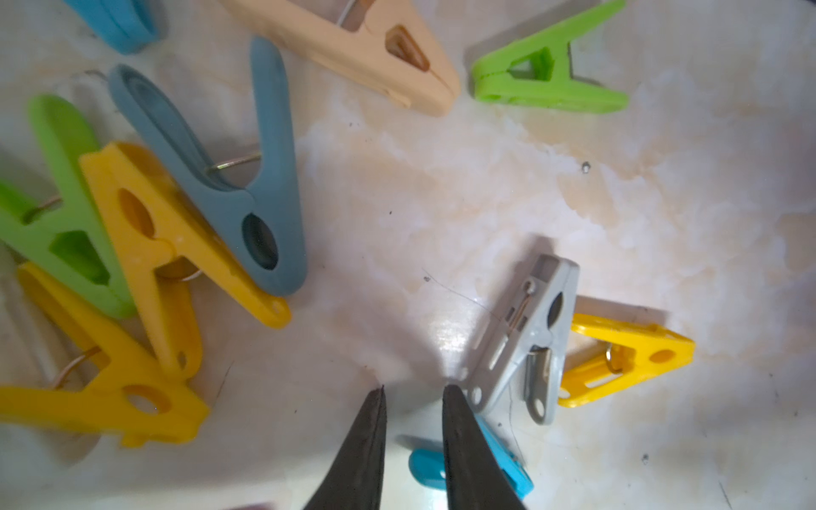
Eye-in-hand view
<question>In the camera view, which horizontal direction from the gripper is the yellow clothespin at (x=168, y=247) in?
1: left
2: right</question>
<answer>1</answer>
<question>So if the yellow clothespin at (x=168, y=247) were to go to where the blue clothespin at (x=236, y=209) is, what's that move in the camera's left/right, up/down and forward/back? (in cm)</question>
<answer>right by 1.6cm, up by 0.8cm and back by 0.0cm</answer>
